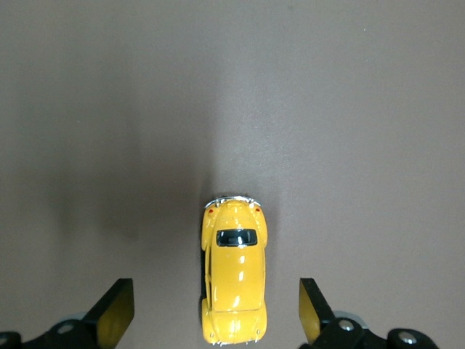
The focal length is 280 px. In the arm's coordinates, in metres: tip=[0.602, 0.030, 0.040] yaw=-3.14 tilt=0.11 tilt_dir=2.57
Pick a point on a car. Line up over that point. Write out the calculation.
Car: at (234, 281)
Going straight down, the gripper lands at: (216, 277)
Offset right in the image ≈ 0.011 m
Offset up in the image ≈ -0.002 m
Image right, in the arm's axes = (cos(yaw), sin(yaw)) = (cos(-3.14), sin(-3.14)) = (-1.000, -0.002)
Image up, in the arm's axes = (-sin(yaw), cos(yaw)) = (0.002, -1.000)
Move = offset right × image right + offset up × image up = 0.011 × (-1.000, -0.002) + (-0.002) × (0.002, -1.000) = (-0.011, 0.002) m
Target = tip + move = (0.602, 0.030) + (-0.011, 0.002) = (0.591, 0.032) m
Length of the move = √((-0.011)² + 0.002²) = 0.011 m
Lined up before moving (within 0.02 m)? 0.011 < 0.02, so yes
